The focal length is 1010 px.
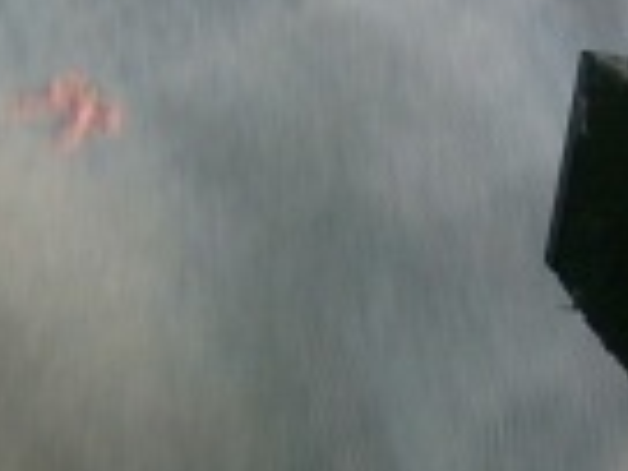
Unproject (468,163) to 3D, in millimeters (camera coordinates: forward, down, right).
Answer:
(157, -11, 22)

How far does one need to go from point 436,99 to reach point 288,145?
0.079ft

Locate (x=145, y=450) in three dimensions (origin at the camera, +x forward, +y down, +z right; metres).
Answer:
(0.140, 0.030, -0.024)

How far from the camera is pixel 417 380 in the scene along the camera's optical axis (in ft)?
0.465

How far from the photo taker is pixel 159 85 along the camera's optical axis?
0.171 meters

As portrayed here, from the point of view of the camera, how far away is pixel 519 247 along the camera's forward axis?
15.1cm

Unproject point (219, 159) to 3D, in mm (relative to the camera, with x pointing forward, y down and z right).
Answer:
(162, -12, -16)

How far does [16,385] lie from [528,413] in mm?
72

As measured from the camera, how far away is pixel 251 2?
0.584ft

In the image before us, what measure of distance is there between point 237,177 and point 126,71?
3.1cm

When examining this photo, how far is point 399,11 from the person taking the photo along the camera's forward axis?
0.174m

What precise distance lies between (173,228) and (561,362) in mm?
58

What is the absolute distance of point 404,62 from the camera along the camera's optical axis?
167 mm

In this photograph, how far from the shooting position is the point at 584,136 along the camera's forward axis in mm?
112

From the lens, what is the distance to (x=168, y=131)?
0.542 feet

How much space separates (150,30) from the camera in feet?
0.578
